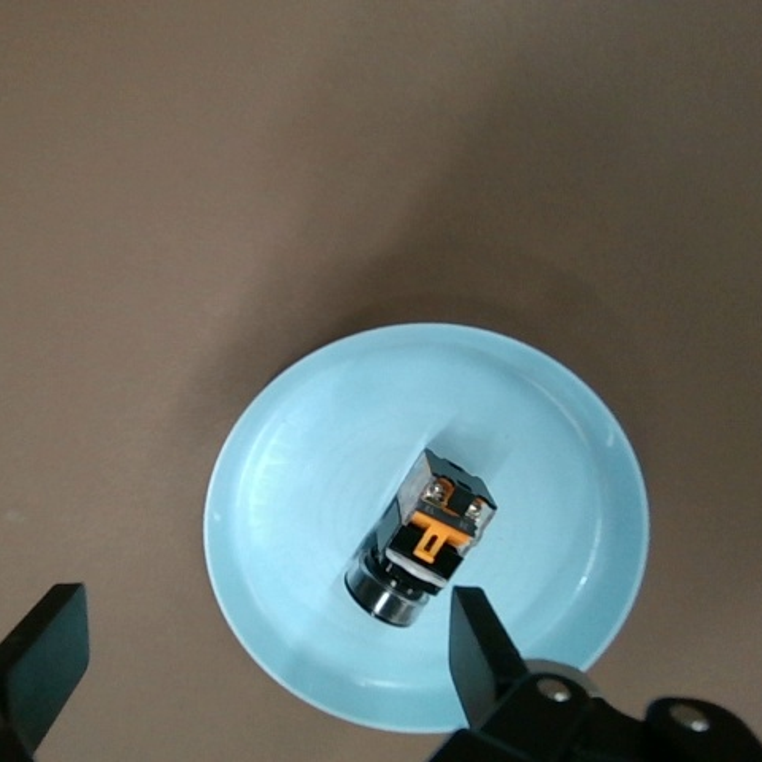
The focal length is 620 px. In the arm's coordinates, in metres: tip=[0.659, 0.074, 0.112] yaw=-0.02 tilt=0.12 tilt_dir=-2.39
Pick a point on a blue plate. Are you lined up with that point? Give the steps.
Blue plate: pixel (288, 524)
Going straight down, the gripper lands at: (306, 488)
Offset right in the picture ~ -0.009 m
Offset up in the picture ~ -0.016 m
Picture right, in the arm's axes = (cos(yaw), sin(yaw)) = (cos(-0.02), sin(-0.02)) = (1.000, -0.020)
Picture up, in the arm's axes = (-sin(yaw), cos(yaw)) = (0.020, 1.000)
Move = offset right * picture right + offset up * picture up = -0.009 * (1.000, -0.020) + (-0.016) * (0.020, 1.000) = (-0.009, -0.016) m
New position = tip + move = (0.659, 0.074) + (-0.009, -0.016) = (0.650, 0.058) m
Distance to move = sqrt((-0.009)**2 + (-0.016)**2) = 0.018 m
Lined up (within 0.02 m)? 0.018 < 0.02, so yes
